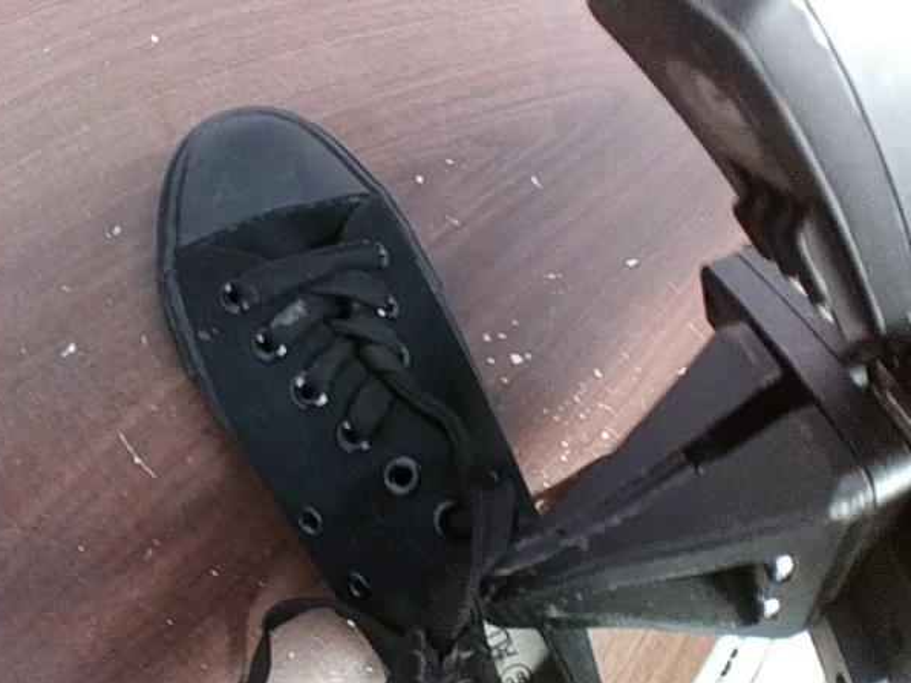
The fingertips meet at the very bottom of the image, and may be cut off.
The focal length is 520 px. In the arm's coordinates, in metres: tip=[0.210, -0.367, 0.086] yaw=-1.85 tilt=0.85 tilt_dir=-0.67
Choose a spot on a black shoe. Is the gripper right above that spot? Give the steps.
Black shoe: at (320, 343)
Where the gripper would land: (392, 631)
Gap right in the image ≈ -0.022 m
Gap up in the image ≈ 0.074 m
Image right, in the arm's axes = (cos(yaw), sin(yaw)) = (cos(-1.85), sin(-1.85)) = (-0.276, -0.961)
Image up, in the arm's axes = (-sin(yaw), cos(yaw)) = (0.961, -0.276)
Move = gap right * image right + gap up * image up = -0.022 * (-0.276, -0.961) + 0.074 * (0.961, -0.276) = (0.077, 0.001) m
New position = tip + move = (0.210, -0.367) + (0.077, 0.001) = (0.287, -0.366) m
Distance to move = sqrt(0.077^2 + 0.001^2) = 0.077 m
Lined up (within 0.02 m)? 0.077 >= 0.02, so no
